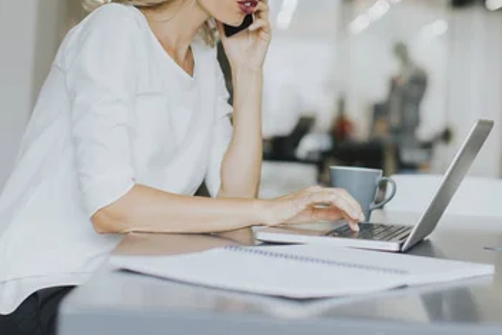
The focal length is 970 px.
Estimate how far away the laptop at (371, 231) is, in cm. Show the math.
Endpoints: (258, 240), (494, 121)
Physical size ≈ 38.9 cm
Apparent size = √((494 − 258)² + (240 − 121)²) = 264 px
Depth = focal length × physical size / apparent size = 970 × 38.9 / 264 = 142.9 cm
